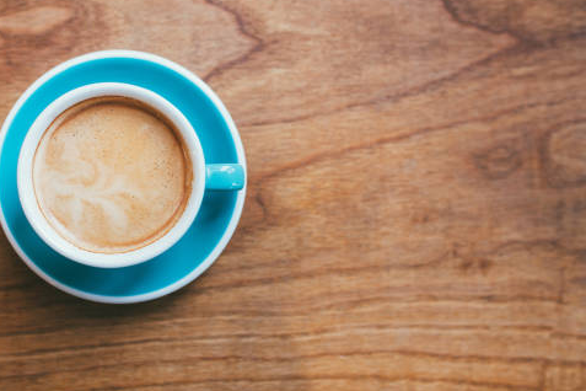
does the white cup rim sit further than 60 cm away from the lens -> no
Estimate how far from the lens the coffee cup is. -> about 40.6 cm
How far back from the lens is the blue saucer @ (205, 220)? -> about 41.5 cm
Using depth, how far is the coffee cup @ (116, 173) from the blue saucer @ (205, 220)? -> about 5.6 cm
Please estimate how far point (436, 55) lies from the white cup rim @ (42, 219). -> about 24.8 cm
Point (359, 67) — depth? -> about 43.9 cm
